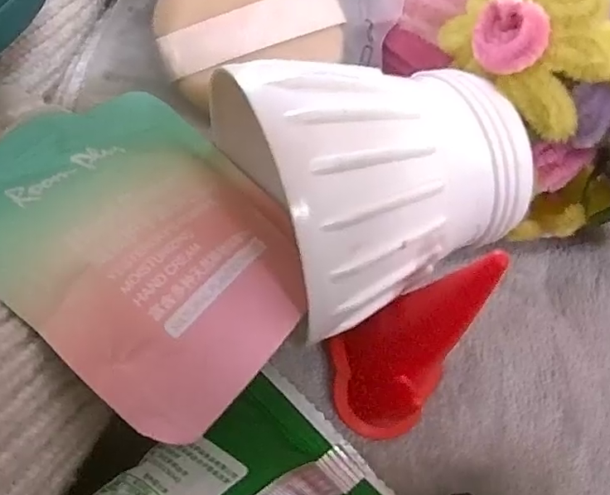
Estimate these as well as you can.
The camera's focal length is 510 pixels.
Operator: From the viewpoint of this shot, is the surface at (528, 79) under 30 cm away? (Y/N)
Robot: N
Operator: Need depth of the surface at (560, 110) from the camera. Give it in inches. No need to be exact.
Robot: 25 in
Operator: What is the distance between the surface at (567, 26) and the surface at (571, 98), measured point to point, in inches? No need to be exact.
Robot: 4 in
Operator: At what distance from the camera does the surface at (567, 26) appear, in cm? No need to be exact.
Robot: 61 cm
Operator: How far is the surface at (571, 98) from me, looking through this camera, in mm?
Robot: 637 mm
